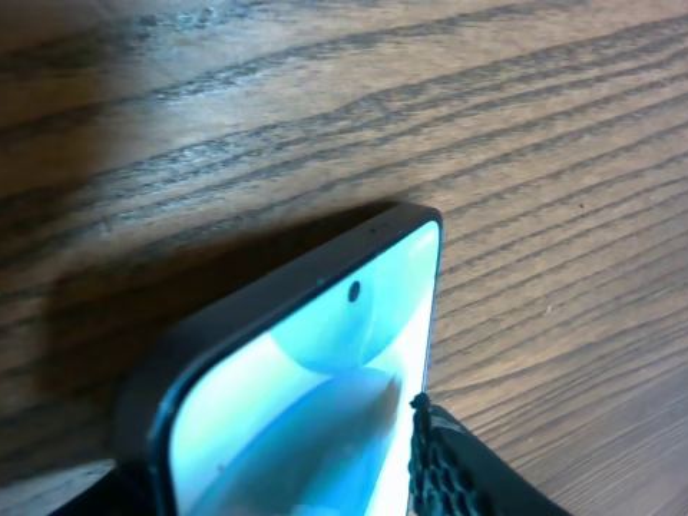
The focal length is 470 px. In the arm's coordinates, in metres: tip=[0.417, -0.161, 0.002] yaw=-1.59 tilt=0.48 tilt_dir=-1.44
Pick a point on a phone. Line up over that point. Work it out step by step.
Phone: pixel (264, 413)
Spot straight below the gripper: (313, 423)
Offset right in the image ≈ -0.016 m
Offset up in the image ≈ 0.022 m
Image right, in the arm's axes = (cos(yaw), sin(yaw)) = (cos(-1.59), sin(-1.59)) = (-0.019, -1.000)
Image up, in the arm's axes = (-sin(yaw), cos(yaw)) = (1.000, -0.019)
Move = offset right × image right + offset up × image up = -0.016 × (-0.019, -1.000) + 0.022 × (1.000, -0.019) = (0.022, 0.016) m
Target = tip + move = (0.417, -0.161) + (0.022, 0.016) = (0.439, -0.145) m
Distance to move = √(0.022² + 0.016²) = 0.027 m
Already lined up (within 0.02 m)? 0.027 ≥ 0.02, so no
